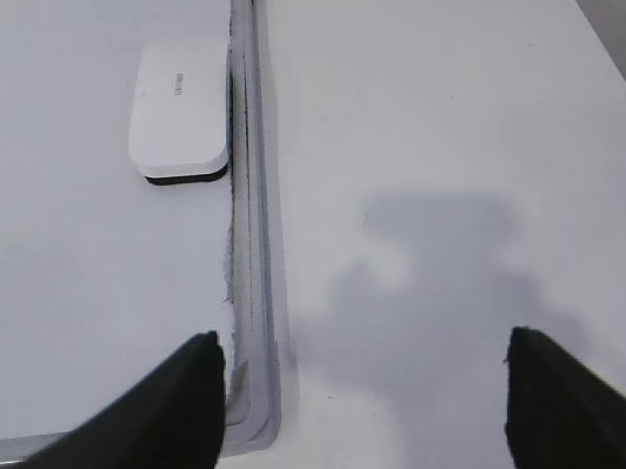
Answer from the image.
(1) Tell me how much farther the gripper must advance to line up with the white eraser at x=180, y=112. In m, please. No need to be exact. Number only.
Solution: 0.29
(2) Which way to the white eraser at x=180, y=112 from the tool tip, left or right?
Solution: left
